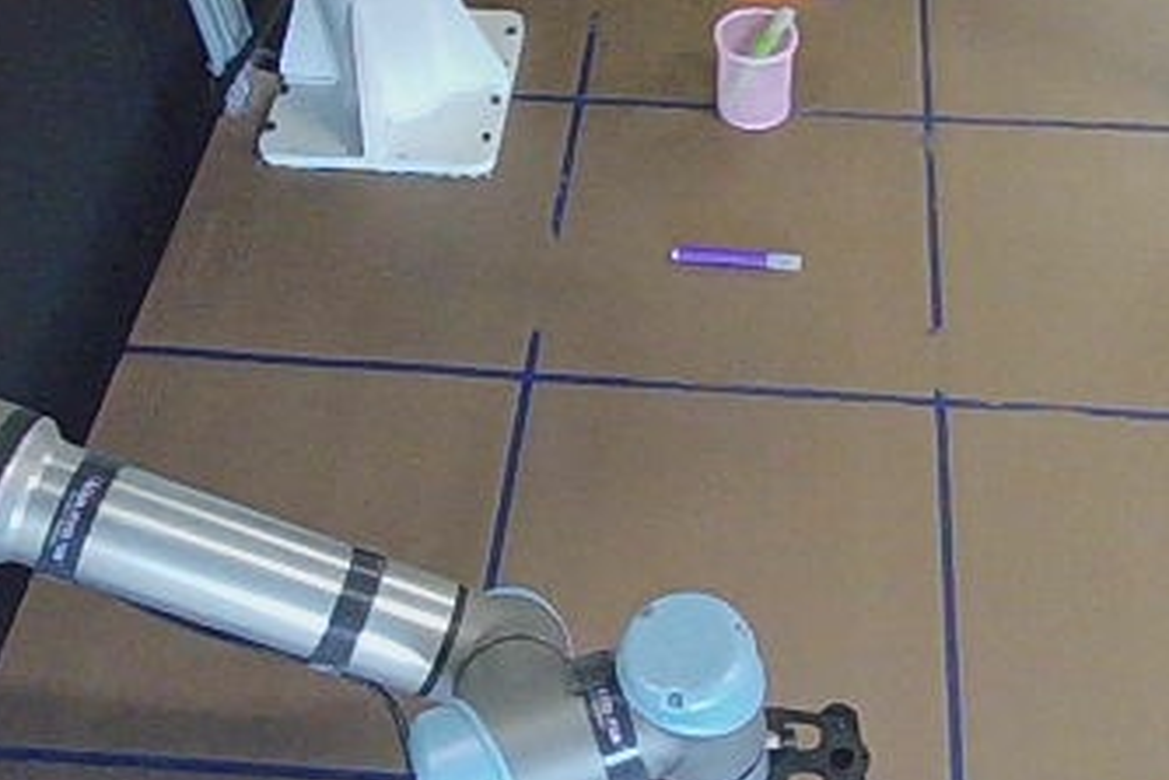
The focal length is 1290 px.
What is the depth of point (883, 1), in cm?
158.4
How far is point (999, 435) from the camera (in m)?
1.219
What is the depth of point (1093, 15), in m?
1.577
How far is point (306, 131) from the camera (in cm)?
143.0
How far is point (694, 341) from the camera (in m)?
1.276
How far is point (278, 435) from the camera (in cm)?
121.9
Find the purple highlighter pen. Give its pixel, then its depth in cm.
(771, 260), 133.6 cm
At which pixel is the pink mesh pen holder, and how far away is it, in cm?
(757, 96), 143.9 cm
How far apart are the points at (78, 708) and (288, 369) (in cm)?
36.7
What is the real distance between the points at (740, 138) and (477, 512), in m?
0.548
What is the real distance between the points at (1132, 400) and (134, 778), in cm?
94.0
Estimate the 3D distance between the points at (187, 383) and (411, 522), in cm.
28.4
